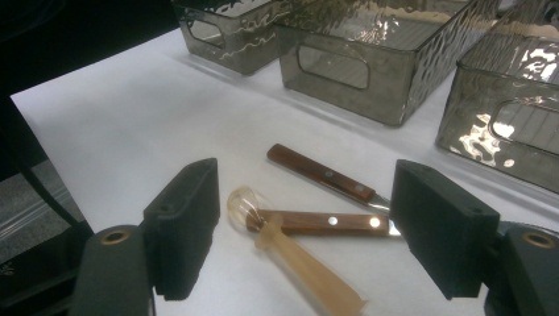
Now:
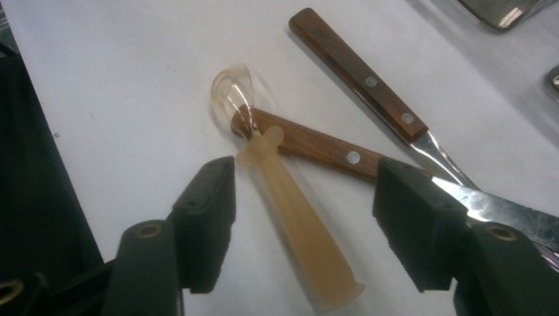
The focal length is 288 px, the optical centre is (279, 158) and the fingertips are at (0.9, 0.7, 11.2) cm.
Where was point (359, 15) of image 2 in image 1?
[309, 140]
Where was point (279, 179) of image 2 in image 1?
[288, 247]
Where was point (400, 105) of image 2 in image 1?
[352, 182]
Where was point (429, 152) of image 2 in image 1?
[381, 204]
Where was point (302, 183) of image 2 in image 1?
[305, 250]
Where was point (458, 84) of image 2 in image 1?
[385, 161]
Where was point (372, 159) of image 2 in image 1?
[347, 218]
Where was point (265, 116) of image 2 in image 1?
[267, 212]
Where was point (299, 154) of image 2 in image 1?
[297, 230]
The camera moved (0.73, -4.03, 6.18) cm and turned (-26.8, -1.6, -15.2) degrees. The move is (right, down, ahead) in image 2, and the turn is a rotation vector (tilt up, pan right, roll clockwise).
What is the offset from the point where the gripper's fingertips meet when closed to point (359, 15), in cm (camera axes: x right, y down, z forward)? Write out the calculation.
Same point in image 1: (309, 140)
Lens distortion: small, but the point shifts too little to triangulate reliably
Estimated depth ≈ 17.8 cm
Right of the camera = (x - centre x) · depth / focal length = (359 - 279) · 17.8 / 288 = 4.9 cm
Down from the camera = (y - centre y) · depth / focal length = (15 - 158) · 17.8 / 288 = -8.8 cm
Offset = (right, down, depth) - fingertips = (4.9, -8.8, 17.8) - (0.9, 0.7, 11.2) = (4.0, -9.5, 6.6) cm
Between the fingers? no
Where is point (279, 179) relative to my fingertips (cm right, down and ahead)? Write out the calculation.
Same point in image 1: (288, 247)
Lens distortion: small
With the camera's turn undone = (288, 247) rotated by (26.8, 1.6, 15.2) degrees = (290, 111)
Parallax in y = 111 - 179 = -68 px
Pixels from centre = 111 - 158 = -47 px
Depth = (focal length · move down - pixels from centre · move ahead) / parallax = (288 · (-4.03) - (-47) · 6.18) / (-68) = (-1160.64 - (-290.46)) / (-68) = -870.18 / (-68) = 12.8 cm
Right of the camera = (x - centre x) · depth / focal length = (279 - 279) · 12.8 / 288 = 0.0 cm
Down from the camera = (y - centre y) · depth / focal length = (179 - 158) · 12.8 / 288 = 0.9 cm
Offset = (right, down, depth) - fingertips = (0.0, 0.9, 12.8) - (0.9, 0.7, 11.2) = (-0.9, 0.2, 1.6) cm
Between the fingers? maybe
